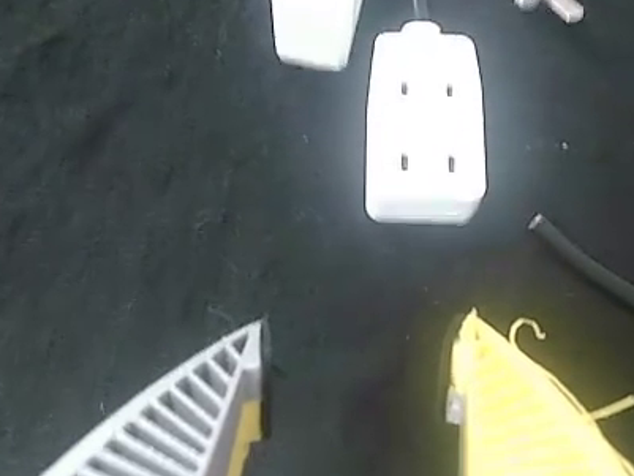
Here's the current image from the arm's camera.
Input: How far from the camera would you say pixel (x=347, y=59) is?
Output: 0.203 m
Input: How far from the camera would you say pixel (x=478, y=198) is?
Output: 0.178 m
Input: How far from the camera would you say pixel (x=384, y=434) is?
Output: 0.184 m
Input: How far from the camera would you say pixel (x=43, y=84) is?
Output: 0.207 m
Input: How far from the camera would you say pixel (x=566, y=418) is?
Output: 0.090 m
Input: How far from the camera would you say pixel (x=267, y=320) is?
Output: 0.191 m
